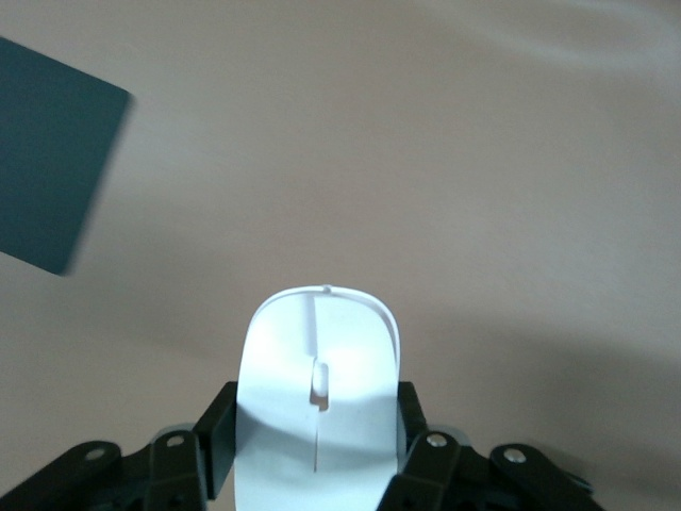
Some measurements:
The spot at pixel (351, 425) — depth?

Maybe 5.3 inches.

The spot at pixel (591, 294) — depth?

Maybe 17.1 inches.

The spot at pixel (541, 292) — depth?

Maybe 17.1 inches.

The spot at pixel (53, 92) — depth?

Maybe 16.5 inches.

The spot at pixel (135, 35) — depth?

Maybe 16.4 inches.

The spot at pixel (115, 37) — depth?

Maybe 16.4 inches.

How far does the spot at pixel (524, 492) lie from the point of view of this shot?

Roughly 3.7 inches.

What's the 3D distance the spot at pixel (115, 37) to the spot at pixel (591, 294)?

Close to 22.1 inches.

